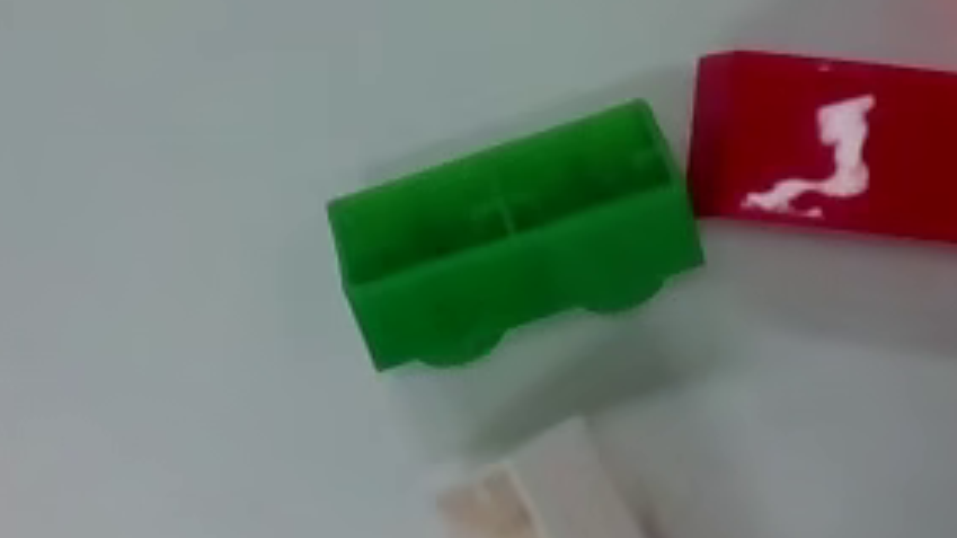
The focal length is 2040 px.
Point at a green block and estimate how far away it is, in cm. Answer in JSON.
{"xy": [552, 221], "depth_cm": 17.9}
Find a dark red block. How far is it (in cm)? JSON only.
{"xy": [864, 147], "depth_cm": 18.1}
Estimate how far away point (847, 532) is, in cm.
18.6
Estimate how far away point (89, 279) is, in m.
0.19
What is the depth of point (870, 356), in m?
0.19
